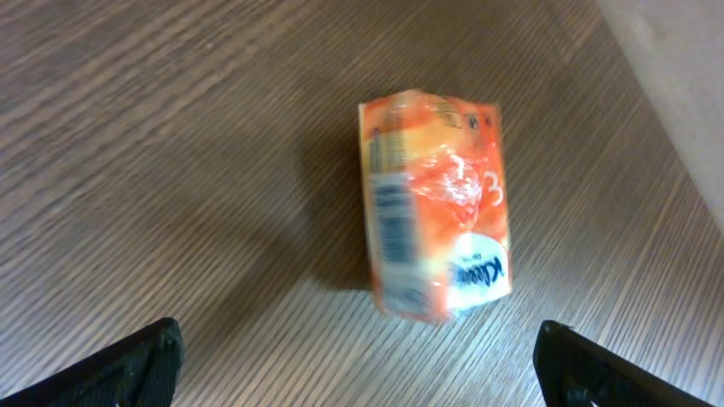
what is distance of the wooden desk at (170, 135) to the camera
Answer: From where the picture was taken, the wooden desk is about 4.4 inches away.
Report the longest visible dimension of the orange plastic-wrapped tissue pack.
Answer: Taking its longest dimension, the orange plastic-wrapped tissue pack measures about 3.0 inches.
How wide is the orange plastic-wrapped tissue pack, so I know how far to open the claw?
Answer: The span of the orange plastic-wrapped tissue pack from edge to edge is 2.0 inches.
